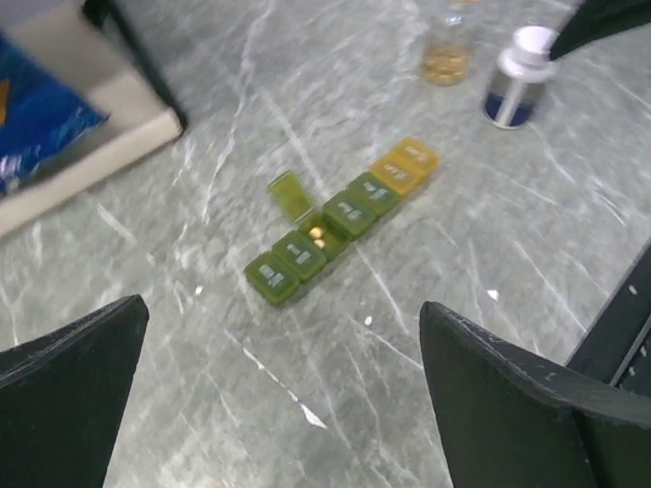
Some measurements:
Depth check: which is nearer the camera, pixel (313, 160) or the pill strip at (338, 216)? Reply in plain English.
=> Looking at pixel (313, 160) and the pill strip at (338, 216), the camera sits closer to the pill strip at (338, 216).
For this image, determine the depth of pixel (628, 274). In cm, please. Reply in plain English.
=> From where the picture was taken, pixel (628, 274) is about 41.0 cm away.
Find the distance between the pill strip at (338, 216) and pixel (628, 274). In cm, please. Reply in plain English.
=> The distance of the pill strip at (338, 216) from pixel (628, 274) is about 24.9 cm.
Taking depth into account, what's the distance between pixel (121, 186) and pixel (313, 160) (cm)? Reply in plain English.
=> Going straight from pixel (121, 186) to pixel (313, 160) covers 18.7 cm.
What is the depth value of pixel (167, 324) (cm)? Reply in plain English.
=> The z-distance from the camera to pixel (167, 324) is 37.8 cm.
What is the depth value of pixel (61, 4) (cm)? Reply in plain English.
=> Pixel (61, 4) has a depth from the camera of 54.7 cm.
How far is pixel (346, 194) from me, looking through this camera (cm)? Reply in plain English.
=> Relative to the camera, pixel (346, 194) sits at a depth of 41.6 cm.
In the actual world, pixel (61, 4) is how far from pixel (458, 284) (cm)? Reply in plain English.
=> distance from pixel (61, 4) to pixel (458, 284) is roughly 54.8 cm
